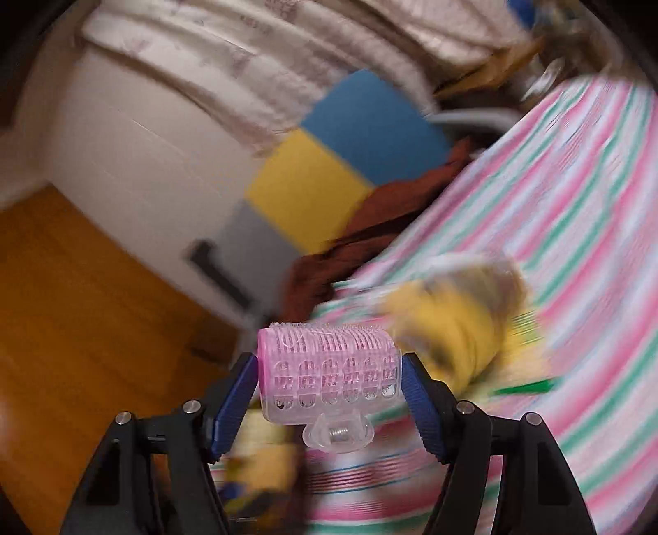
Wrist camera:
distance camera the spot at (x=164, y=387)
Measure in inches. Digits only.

39.5

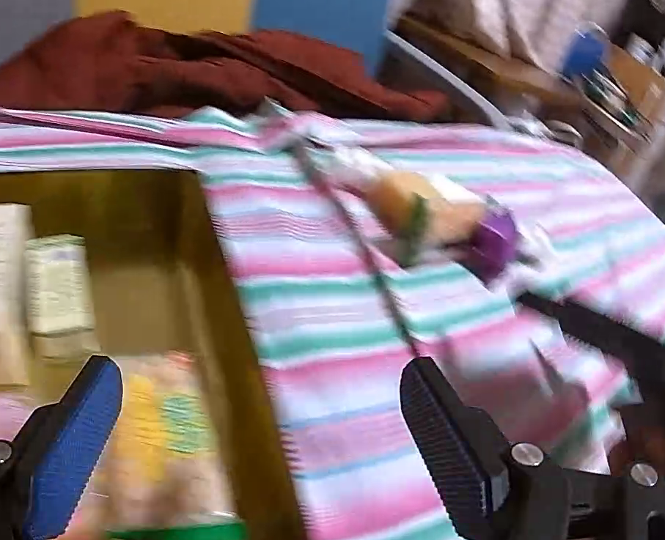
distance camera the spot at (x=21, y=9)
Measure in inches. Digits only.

24.6

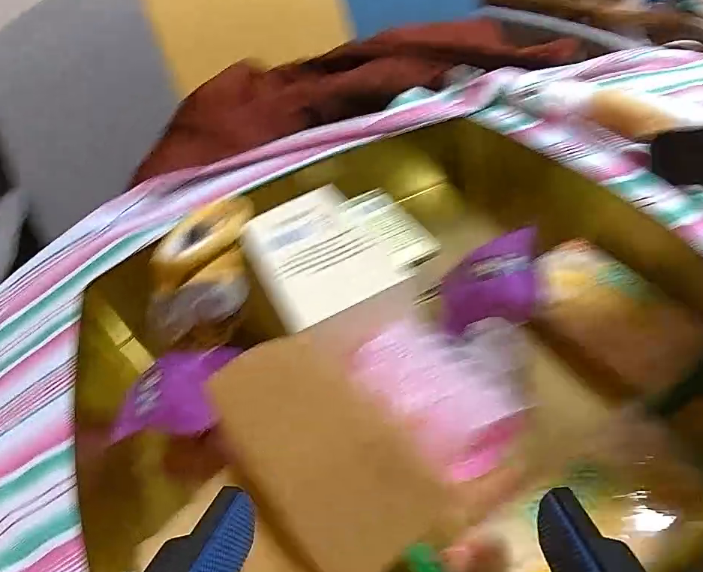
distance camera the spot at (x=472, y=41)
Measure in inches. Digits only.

23.6

